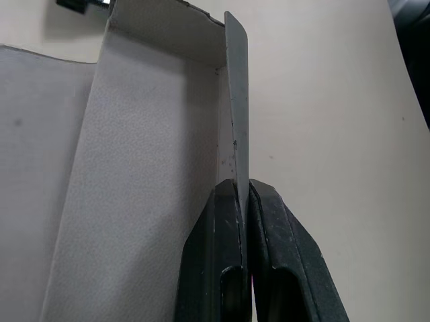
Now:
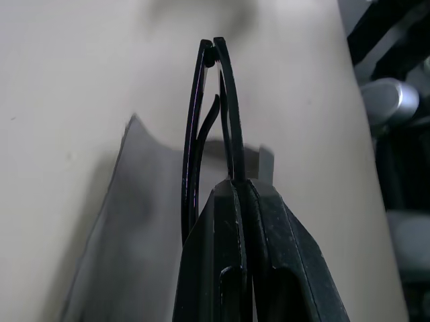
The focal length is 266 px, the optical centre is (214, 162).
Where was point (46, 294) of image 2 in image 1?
out of view
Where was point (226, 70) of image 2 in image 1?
moved
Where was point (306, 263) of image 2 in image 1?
on the gripper
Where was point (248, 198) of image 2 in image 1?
on the gripper
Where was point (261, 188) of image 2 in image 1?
on the gripper
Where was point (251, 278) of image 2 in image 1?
on the gripper
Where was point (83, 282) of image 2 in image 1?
out of view
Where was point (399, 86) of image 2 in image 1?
out of view
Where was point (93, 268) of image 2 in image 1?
out of view
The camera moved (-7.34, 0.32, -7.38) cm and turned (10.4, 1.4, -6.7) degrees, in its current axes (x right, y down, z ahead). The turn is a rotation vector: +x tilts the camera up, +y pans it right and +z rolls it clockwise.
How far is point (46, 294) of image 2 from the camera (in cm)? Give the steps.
Match in image 1: out of view, so can't triangulate
Depth ≈ 14.1 cm
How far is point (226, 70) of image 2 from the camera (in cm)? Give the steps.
Match in image 1: it moved, so can't triangulate
Depth ≈ 10.3 cm
